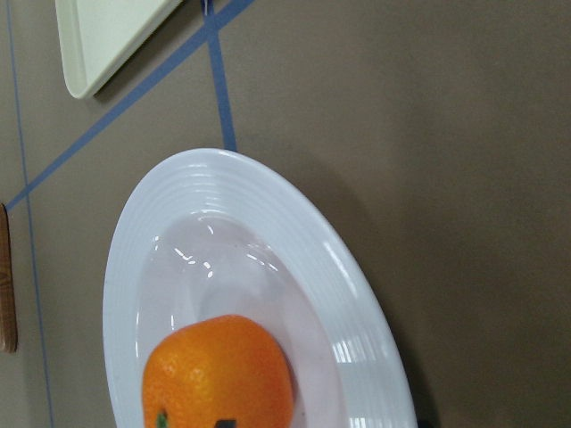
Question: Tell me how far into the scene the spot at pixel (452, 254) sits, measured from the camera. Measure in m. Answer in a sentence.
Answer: The spot at pixel (452, 254) sits 0.145 m from the camera.

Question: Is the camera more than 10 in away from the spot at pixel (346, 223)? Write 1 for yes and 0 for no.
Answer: 0

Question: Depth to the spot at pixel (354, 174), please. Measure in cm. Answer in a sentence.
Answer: The spot at pixel (354, 174) appears at a camera distance of 17.2 cm.

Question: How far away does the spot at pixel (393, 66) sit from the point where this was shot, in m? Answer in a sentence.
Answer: Measured from the camera, the spot at pixel (393, 66) is 0.157 m away.

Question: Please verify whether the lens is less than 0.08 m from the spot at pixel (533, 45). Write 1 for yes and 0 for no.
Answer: 0

